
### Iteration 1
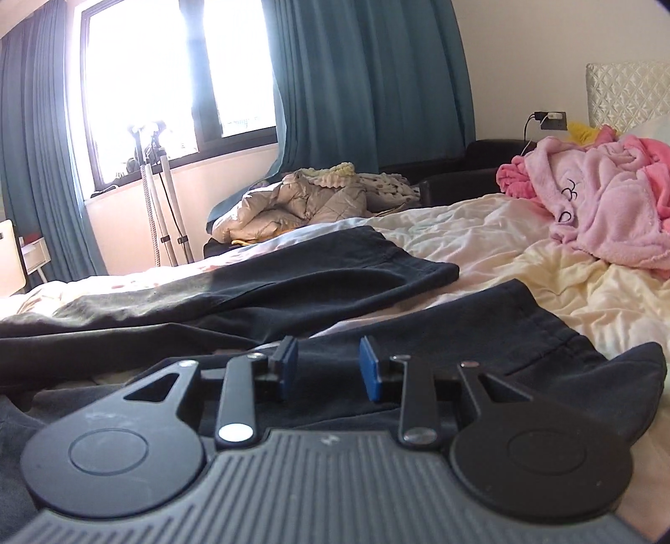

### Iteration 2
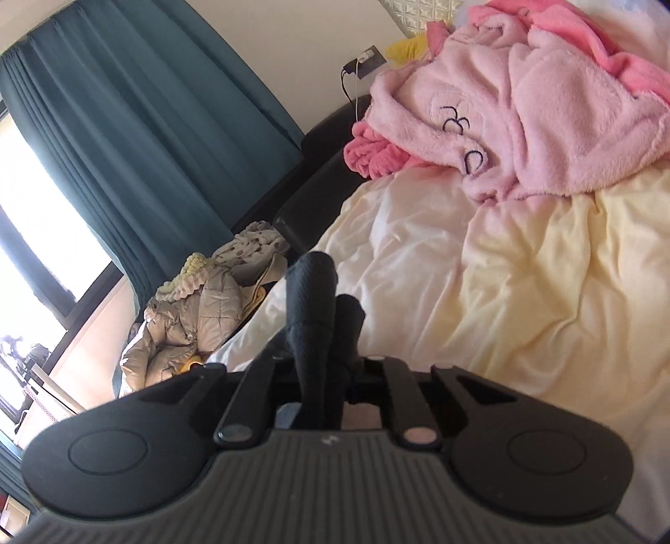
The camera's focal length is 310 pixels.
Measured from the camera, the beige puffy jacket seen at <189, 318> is 90.6cm away.
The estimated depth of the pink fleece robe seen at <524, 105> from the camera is 22.8cm.
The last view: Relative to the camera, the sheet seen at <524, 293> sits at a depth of 19.3cm.
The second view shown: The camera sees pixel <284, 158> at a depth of 160.2cm.
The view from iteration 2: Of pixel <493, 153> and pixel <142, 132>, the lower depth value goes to pixel <493, 153>.
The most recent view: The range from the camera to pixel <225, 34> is 128.9cm.
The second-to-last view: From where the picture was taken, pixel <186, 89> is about 148.6cm away.
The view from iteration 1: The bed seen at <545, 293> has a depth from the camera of 31.0cm.
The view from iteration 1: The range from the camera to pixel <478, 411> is 6.0cm.
